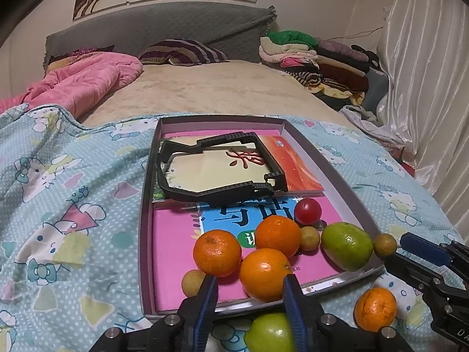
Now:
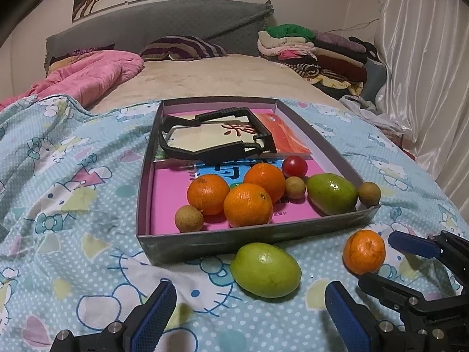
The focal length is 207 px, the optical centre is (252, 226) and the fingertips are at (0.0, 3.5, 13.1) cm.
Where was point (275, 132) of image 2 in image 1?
[284, 162]
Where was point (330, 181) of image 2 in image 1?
[347, 235]
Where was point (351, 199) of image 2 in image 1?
[367, 255]
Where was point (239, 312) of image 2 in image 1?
out of view
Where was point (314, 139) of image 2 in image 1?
[327, 173]
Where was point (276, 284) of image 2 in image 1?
out of view
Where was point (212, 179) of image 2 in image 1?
[222, 238]
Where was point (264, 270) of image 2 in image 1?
[281, 348]
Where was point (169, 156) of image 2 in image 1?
[170, 197]
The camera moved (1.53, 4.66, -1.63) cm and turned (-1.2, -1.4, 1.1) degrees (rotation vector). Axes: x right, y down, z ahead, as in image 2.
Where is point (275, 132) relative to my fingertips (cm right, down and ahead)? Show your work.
Same point in image 1: (284, 162)
Lens distortion: too large to triangulate
Estimated depth ≈ 28.9 cm
Right of the camera ≈ 3.5 cm
Down from the camera ≈ -14.2 cm
Offset = (right, down, depth) - fingertips = (3.5, -14.2, 28.9) - (0.0, 3.5, 13.1) = (3.5, -17.7, 15.8) cm
Between the fingers? no
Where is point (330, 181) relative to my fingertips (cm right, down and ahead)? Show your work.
Same point in image 1: (347, 235)
Lens distortion: too large to triangulate
Estimated depth ≈ 18.6 cm
Right of the camera ≈ 7.5 cm
Down from the camera ≈ -4.4 cm
Offset = (right, down, depth) - fingertips = (7.5, -4.4, 18.6) - (0.0, 3.5, 13.1) = (7.5, -7.9, 5.5) cm
Between the fingers? no
